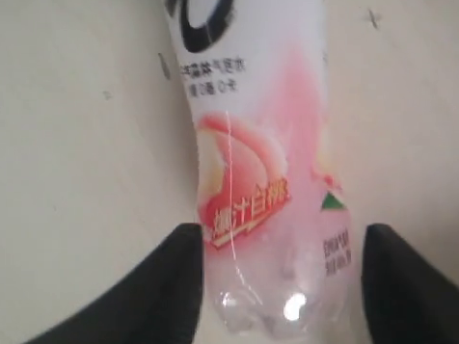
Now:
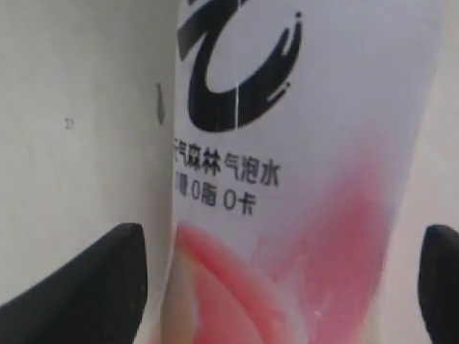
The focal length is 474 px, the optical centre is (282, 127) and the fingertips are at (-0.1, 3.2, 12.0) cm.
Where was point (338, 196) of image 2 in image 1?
[280, 68]
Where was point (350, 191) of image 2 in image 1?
[289, 62]
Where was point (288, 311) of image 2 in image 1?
[270, 139]
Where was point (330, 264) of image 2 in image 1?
[285, 109]
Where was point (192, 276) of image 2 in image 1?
[213, 140]
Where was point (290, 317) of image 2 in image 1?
[272, 142]
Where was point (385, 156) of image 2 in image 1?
[303, 40]
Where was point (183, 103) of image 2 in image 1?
[180, 42]
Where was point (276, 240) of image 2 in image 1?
[252, 101]
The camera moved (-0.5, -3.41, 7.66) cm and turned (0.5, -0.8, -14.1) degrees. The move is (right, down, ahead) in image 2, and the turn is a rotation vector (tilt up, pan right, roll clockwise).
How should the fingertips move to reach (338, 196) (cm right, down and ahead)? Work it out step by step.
Match in image 1: (280, 68)
Lens distortion: small
Corrected for the turn = (280, 68) rotated by (-0.5, 0.8, 14.1) degrees = (300, 74)
Shift in y = 74 - 196 = -122 px
Pixels from centre = 74 - 127 = -53 px
Depth = (focal length · move down - pixels from centre · move ahead) / shift = (474 · (-3.41) - (-53) · 7.66) / (-122) = (-1616.34 - (-405.98)) / (-122) = -1210.36 / (-122) = 9.9 cm
Right of the camera = (x - centre x) · depth / focal length = (338 - 282) · 9.9 / 474 = 1.2 cm
Down from the camera = (y - centre y) · depth / focal length = (196 - 127) · 9.9 / 474 = 1.4 cm
Offset = (right, down, depth) - fingertips = (1.2, 1.4, 9.9) - (-0.1, 3.2, 12.0) = (1.3, -1.8, -2.1) cm
If I closed now, would that point be between the fingertips? no
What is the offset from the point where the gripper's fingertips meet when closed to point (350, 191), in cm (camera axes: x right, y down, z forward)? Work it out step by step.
Match in image 1: (289, 62)
Lens distortion: small
Corrected for the turn = (289, 62) rotated by (-0.5, 0.8, 14.1) degrees = (311, 71)
Shift in y = 71 - 191 = -120 px
Pixels from centre = 71 - 127 = -56 px
Depth = (focal length · move down - pixels from centre · move ahead) / shift = (474 · (-3.41) - (-56) · 7.66) / (-120) = (-1616.34 - (-428.96)) / (-120) = -1187.38 / (-120) = 9.9 cm
Right of the camera = (x - centre x) · depth / focal length = (350 - 282) · 9.9 / 474 = 1.4 cm
Down from the camera = (y - centre y) · depth / focal length = (191 - 127) · 9.9 / 474 = 1.3 cm
Offset = (right, down, depth) - fingertips = (1.4, 1.3, 9.9) - (-0.1, 3.2, 12.0) = (1.5, -1.9, -2.1) cm
If I closed now, would that point be between the fingertips? no
